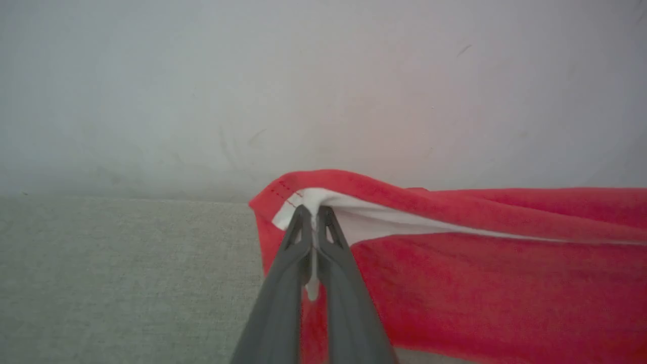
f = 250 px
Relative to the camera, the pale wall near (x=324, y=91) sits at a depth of 9.8 inches.
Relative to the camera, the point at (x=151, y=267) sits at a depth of 6.8 inches.
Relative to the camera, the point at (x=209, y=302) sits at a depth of 6.3 inches.
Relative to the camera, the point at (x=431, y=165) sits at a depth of 12.7 inches.
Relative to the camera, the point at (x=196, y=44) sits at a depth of 8.5 inches.
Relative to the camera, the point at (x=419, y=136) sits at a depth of 11.4 inches.
